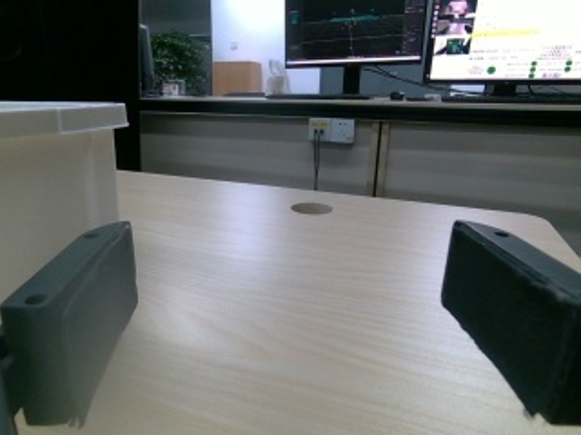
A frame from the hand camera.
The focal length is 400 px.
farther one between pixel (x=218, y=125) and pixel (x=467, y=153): Pixel (x=218, y=125).
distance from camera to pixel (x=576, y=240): 100 cm.
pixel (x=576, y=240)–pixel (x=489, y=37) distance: 56 cm.
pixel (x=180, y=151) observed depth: 133 cm.
